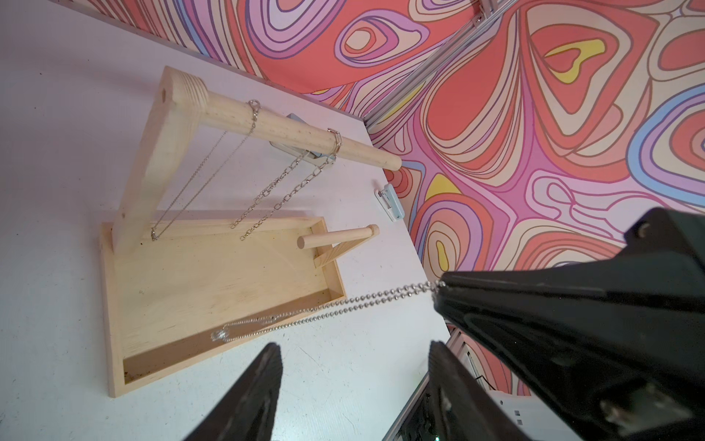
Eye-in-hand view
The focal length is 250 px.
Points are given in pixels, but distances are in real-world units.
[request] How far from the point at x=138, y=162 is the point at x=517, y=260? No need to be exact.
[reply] 31 inches
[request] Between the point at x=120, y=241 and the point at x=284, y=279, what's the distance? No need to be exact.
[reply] 9 inches
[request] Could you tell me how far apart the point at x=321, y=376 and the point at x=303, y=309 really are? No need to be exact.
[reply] 4 inches
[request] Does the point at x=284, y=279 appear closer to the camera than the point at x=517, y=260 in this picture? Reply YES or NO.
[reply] YES
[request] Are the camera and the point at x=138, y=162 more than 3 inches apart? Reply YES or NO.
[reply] YES
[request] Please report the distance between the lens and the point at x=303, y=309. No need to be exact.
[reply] 16 inches
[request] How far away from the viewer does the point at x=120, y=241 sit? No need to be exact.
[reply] 9 inches
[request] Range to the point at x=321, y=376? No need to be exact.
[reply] 15 inches
